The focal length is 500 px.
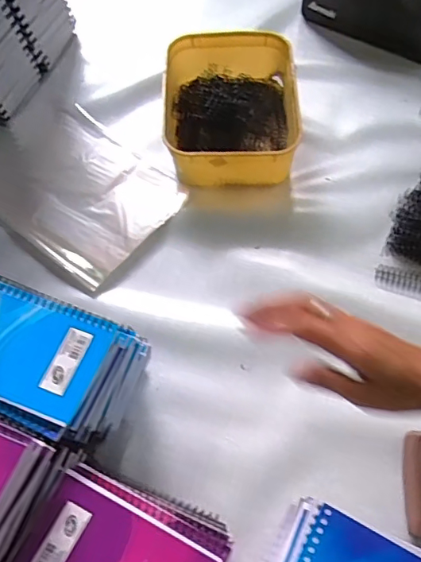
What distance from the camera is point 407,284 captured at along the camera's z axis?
0.55 meters

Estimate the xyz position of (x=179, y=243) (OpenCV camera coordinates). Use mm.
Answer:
(-33, -41, 584)

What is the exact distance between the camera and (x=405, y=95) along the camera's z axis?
0.67 m

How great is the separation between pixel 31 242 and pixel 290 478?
15.09 inches

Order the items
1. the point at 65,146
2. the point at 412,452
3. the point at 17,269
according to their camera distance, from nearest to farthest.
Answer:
1. the point at 412,452
2. the point at 17,269
3. the point at 65,146

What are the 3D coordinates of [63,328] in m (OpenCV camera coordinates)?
(-0.113, 0.038, 0.395)

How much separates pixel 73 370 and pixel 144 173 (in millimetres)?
319

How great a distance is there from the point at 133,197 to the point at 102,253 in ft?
0.28

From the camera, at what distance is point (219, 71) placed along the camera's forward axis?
67.9 centimetres

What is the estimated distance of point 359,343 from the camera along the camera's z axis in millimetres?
327

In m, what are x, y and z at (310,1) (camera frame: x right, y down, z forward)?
(0.147, -0.402, 0.726)

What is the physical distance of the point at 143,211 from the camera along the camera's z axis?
0.61 metres

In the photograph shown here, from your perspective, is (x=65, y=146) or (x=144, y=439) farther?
(x=65, y=146)

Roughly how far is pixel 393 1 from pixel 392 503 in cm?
63.4

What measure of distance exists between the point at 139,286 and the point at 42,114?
30.2 cm

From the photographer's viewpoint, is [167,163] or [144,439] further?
[167,163]

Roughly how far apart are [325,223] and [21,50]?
441mm

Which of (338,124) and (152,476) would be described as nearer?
(152,476)

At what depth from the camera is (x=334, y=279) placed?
1.823 ft

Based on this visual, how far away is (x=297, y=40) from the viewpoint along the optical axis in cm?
75.8

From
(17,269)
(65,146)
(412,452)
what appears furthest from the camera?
(65,146)

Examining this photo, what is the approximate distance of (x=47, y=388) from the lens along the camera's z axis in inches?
14.77

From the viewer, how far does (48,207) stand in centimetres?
60.8
